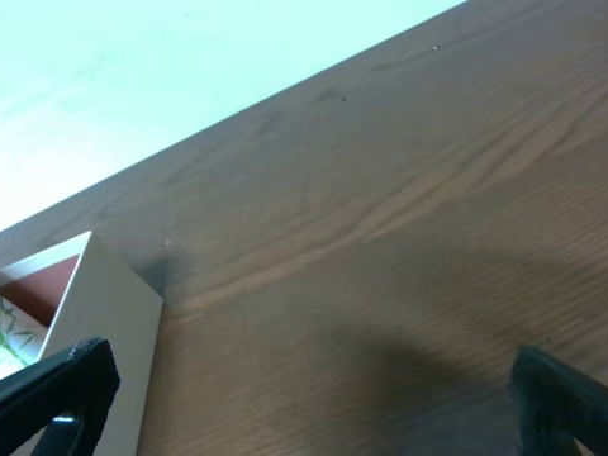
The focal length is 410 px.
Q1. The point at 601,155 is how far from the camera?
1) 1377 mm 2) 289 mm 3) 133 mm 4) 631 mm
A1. 2

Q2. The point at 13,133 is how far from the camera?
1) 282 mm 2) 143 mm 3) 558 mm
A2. 3

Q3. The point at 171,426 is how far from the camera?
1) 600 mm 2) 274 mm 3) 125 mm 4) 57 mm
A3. 2

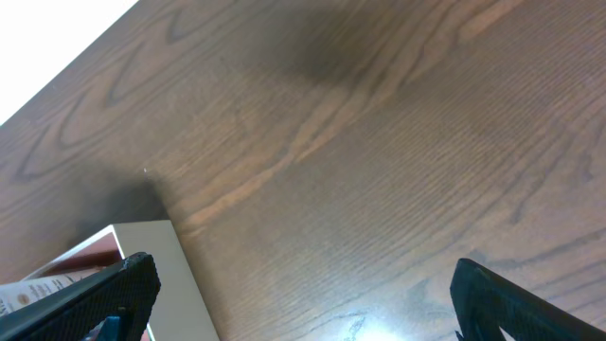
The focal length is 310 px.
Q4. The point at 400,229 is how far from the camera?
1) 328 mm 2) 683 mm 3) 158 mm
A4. 1

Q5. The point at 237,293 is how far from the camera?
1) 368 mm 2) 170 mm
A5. 1

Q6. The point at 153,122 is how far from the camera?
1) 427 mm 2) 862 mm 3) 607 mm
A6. 1

